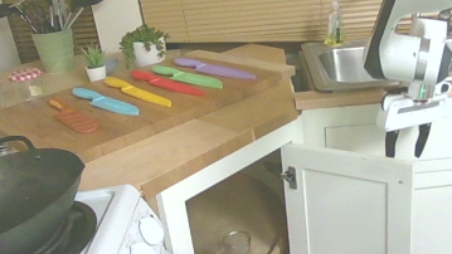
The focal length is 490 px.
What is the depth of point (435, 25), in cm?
104.6
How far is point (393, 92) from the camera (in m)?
1.103
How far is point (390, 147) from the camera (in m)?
1.170
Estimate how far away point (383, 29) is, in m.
0.946
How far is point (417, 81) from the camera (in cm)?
101.9
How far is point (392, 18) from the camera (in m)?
0.915
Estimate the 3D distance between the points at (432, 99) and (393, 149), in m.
0.147
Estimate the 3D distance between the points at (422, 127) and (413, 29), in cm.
25.7
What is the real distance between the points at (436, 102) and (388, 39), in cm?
28.4
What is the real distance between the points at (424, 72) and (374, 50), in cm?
11.0
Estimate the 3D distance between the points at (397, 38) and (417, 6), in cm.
15.6
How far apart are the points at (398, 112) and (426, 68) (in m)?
0.158
